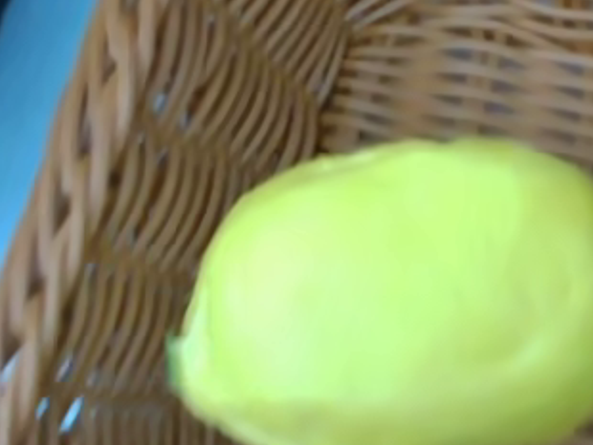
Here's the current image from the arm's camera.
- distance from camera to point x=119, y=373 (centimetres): 21.3
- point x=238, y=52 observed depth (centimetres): 21.8
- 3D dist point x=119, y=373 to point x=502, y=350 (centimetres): 7.3
